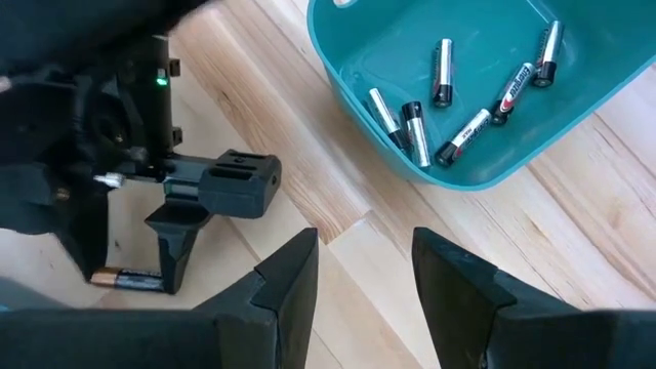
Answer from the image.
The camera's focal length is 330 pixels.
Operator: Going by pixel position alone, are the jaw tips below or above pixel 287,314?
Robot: above
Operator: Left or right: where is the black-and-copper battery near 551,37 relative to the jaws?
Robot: right
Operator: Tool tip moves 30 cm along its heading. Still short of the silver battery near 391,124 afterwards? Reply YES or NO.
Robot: NO
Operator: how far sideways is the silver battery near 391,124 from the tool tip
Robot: right: 3.2 cm
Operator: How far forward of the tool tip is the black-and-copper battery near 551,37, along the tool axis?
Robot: 17.8 cm
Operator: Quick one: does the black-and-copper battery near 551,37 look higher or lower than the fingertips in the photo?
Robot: higher
